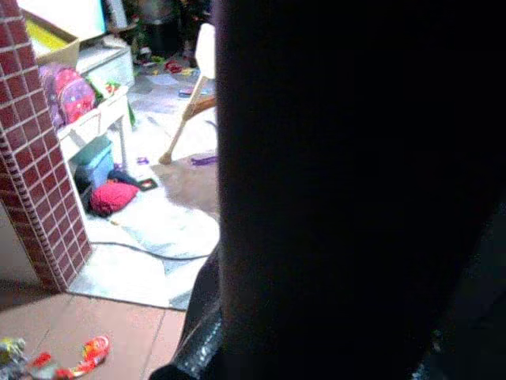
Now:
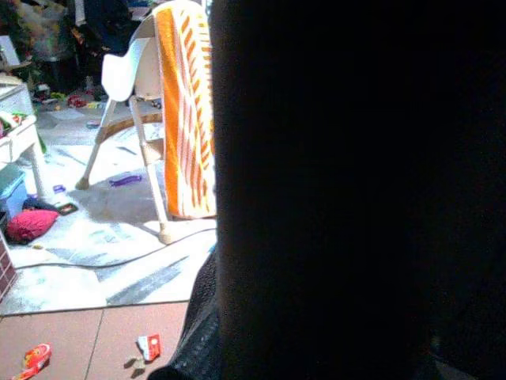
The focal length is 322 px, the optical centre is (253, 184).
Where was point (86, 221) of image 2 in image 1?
[163, 201]
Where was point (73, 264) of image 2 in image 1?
[143, 249]
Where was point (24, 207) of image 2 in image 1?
[108, 178]
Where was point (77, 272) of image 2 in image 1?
[146, 260]
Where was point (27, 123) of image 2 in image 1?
[119, 93]
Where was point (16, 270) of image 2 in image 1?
[91, 245]
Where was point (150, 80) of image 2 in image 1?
hidden
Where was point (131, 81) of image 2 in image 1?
hidden
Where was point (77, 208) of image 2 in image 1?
[156, 185]
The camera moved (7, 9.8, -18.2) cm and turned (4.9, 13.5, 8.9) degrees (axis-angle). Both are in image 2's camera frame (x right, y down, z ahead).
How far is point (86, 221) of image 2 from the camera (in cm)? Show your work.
In image 1: (163, 201)
Lens distortion: small
Corrected for the turn = (163, 201) rotated by (-4.9, -13.5, -8.9) degrees = (79, 254)
Shift in y = 254 - 221 = 33 px
Pixels from centre = 254 - 184 = 70 px
Depth = (focal length * move down - pixels from centre * move ahead) / shift = (322 * 9.8 - 70 * (-18.2)) / 33 = (3155.6 - (-1274)) / 33 = 4429.6 / 33 = 134.2 cm
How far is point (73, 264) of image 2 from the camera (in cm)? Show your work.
In image 1: (143, 249)
Lens distortion: small
Corrected for the turn = (143, 249) rotated by (-4.9, -13.5, -8.9) degrees = (61, 313)
Shift in y = 313 - 264 = 49 px
Pixels from centre = 313 - 184 = 129 px
Depth = (focal length * move down - pixels from centre * move ahead) / shift = (322 * 9.8 - 129 * (-18.2)) / 49 = (3155.6 - (-2347.8)) / 49 = 5503.4 / 49 = 112.3 cm
